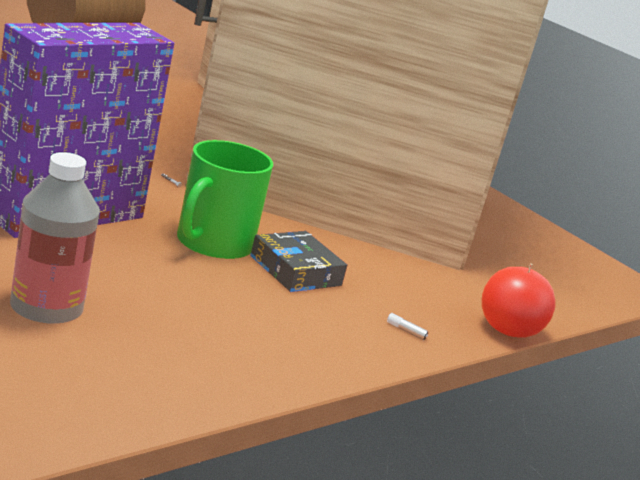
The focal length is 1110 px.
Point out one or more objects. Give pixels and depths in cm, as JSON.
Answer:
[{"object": "bottle", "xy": [55, 245], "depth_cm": 96.9}, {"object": "mug", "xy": [224, 199], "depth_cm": 117.1}]

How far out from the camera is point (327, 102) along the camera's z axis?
1.275 metres

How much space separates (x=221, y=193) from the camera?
45.98 inches

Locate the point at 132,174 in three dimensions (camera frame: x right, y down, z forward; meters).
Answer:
(-0.204, -0.071, 1.205)

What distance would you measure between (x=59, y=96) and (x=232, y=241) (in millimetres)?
239

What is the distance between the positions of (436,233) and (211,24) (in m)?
0.577

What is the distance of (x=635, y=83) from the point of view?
5.263 metres

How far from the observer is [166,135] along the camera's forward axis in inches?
58.95

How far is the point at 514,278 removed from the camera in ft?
3.813

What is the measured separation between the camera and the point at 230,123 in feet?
4.293

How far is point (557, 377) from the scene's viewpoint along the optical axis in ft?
7.976

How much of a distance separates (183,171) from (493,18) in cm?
43.7

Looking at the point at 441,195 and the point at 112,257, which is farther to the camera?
the point at 441,195

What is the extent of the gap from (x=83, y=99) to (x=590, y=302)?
63.4cm

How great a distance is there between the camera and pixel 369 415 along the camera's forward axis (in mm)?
2119

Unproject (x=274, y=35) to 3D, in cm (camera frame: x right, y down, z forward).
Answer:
(-5.2, -23.2, 125.9)

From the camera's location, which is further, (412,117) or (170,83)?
(170,83)

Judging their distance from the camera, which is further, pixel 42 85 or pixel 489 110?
pixel 489 110
